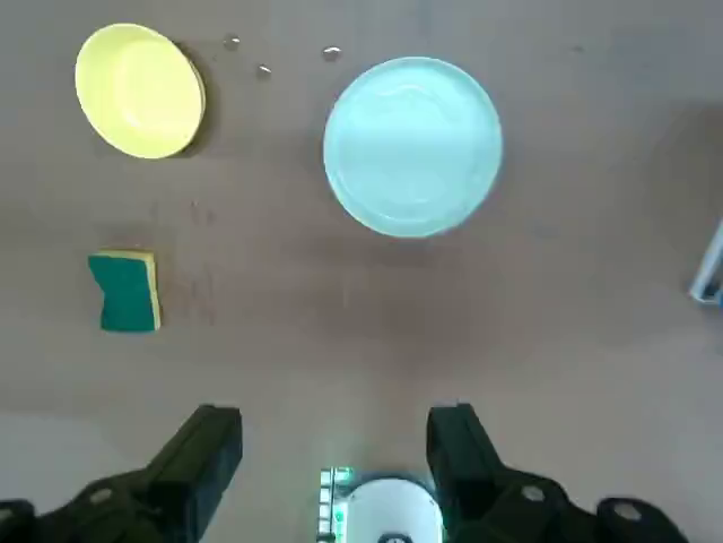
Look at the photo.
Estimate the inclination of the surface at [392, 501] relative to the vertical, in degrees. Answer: 67 deg
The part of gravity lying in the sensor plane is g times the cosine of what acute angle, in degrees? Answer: 65 deg
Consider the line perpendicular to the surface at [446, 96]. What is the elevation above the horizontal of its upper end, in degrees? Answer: 82 deg
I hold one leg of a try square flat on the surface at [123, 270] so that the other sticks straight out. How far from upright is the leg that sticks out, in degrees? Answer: 2 deg
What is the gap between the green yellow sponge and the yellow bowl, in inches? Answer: 4.7 inches
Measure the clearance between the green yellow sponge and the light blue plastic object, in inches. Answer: 9.0 inches
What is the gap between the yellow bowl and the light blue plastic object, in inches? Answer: 4.6 inches
